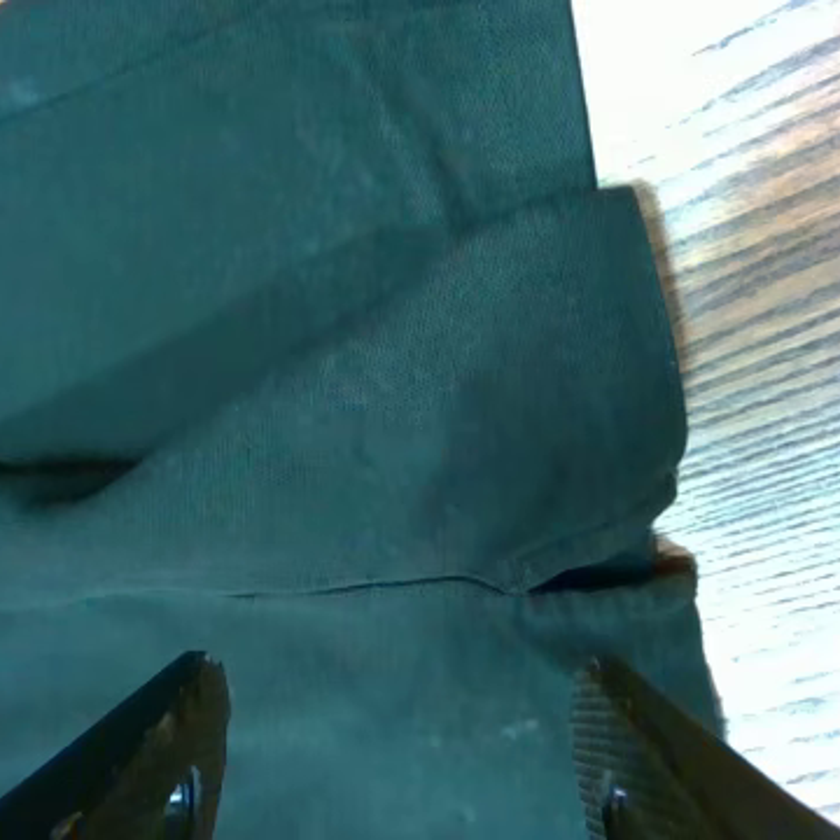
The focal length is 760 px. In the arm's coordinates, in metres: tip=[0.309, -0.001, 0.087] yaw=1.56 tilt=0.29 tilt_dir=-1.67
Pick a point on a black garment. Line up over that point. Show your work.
Black garment: pixel (166, 365)
Where the gripper would land: (512, 418)
Gap right in the picture: about -0.095 m
Gap up in the picture: about 0.002 m
Picture right, in the arm's axes = (cos(yaw), sin(yaw)) = (cos(1.56), sin(1.56)) = (0.011, 1.000)
Picture up, in the arm's axes = (-sin(yaw), cos(yaw)) = (-1.000, 0.011)
Move = gap right * picture right + gap up * picture up = -0.095 * (0.011, 1.000) + 0.002 * (-1.000, 0.011) = (-0.003, -0.095) m
Goal = tip + move = (0.309, -0.001) + (-0.003, -0.095) = (0.306, -0.096) m
Length of the move = sqrt((-0.003)^2 + (-0.095)^2) = 0.095 m
Lined up to begin with (within 0.02 m)? 0.095 >= 0.02, so no
